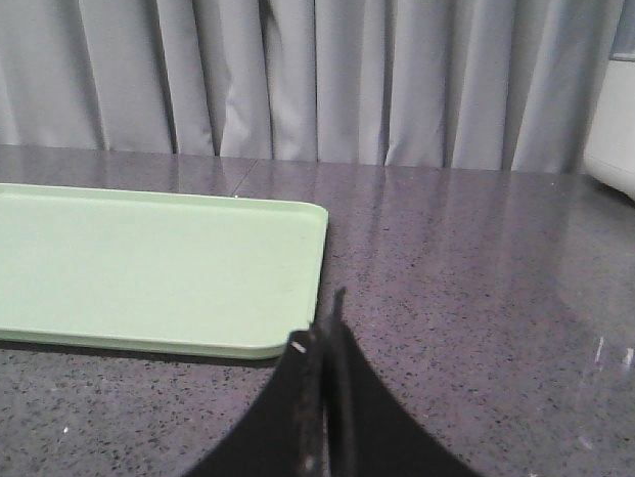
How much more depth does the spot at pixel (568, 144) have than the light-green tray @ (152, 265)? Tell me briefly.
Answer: Roughly 32.8 cm.
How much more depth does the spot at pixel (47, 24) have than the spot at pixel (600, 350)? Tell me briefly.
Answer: Roughly 40.1 cm.
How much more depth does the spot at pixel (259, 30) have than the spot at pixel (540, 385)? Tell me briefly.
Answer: Roughly 44.2 cm.
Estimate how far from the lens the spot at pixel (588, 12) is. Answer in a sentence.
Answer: It's roughly 64.5 cm from the lens.
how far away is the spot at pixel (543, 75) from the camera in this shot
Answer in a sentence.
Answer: The spot at pixel (543, 75) sits about 67.0 cm away.
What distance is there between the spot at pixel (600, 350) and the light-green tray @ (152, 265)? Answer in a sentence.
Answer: I get 31.4 cm.
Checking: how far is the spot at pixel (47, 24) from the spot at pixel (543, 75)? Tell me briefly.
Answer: Somewhere around 69.0 cm.
